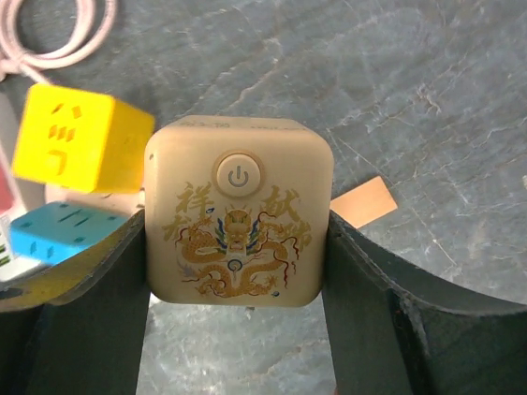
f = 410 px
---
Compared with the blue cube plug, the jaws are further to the right in the image.
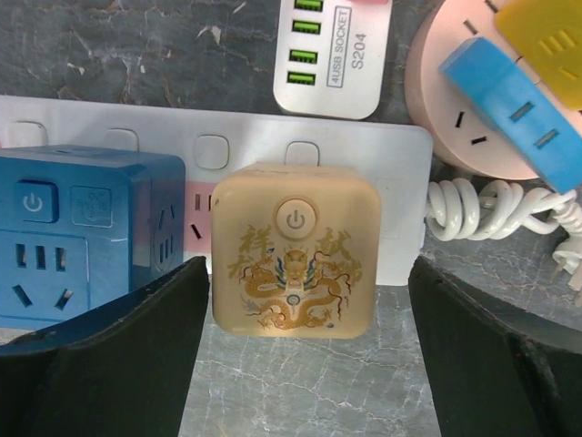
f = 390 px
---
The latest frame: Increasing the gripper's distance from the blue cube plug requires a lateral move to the left.
